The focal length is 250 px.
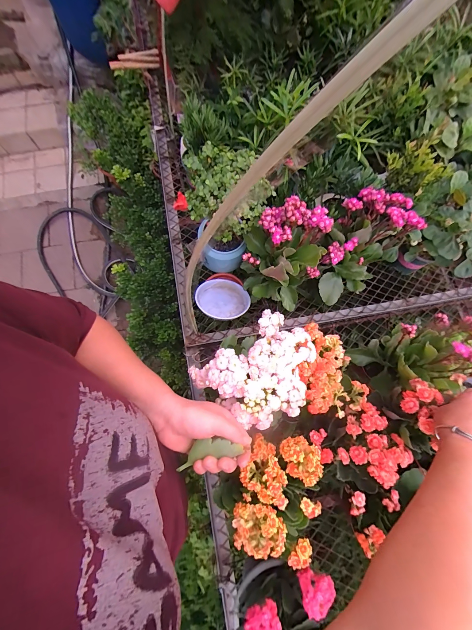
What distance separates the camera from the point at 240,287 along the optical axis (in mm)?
710

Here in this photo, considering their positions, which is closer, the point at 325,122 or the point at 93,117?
the point at 325,122

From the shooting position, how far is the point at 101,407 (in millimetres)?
252

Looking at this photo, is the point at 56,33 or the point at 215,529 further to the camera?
the point at 56,33

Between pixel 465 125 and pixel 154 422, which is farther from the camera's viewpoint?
pixel 465 125

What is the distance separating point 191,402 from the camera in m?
0.33

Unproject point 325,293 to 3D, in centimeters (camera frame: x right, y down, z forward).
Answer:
(22.9, -5.4, 64.9)

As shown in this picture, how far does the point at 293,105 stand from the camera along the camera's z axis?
1.644ft

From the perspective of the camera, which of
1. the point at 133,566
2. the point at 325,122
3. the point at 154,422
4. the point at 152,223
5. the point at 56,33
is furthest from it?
the point at 56,33

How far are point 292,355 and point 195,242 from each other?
220mm

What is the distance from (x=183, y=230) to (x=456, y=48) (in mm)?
718

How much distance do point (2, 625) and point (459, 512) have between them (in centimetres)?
36.2

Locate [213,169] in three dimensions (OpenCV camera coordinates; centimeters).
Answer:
(-4.3, -27.5, 48.1)

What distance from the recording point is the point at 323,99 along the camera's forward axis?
0.391 ft

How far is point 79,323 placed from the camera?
369mm

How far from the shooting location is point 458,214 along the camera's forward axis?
0.53 meters

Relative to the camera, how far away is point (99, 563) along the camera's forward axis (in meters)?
0.18

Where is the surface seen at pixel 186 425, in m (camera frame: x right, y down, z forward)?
(-0.061, 0.136, 0.312)

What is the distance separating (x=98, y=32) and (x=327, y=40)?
1308 mm

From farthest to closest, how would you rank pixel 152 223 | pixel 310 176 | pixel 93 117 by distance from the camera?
pixel 93 117 → pixel 152 223 → pixel 310 176

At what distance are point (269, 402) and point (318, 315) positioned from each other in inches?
15.33

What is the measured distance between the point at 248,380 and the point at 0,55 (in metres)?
2.60

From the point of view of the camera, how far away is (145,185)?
1059 mm
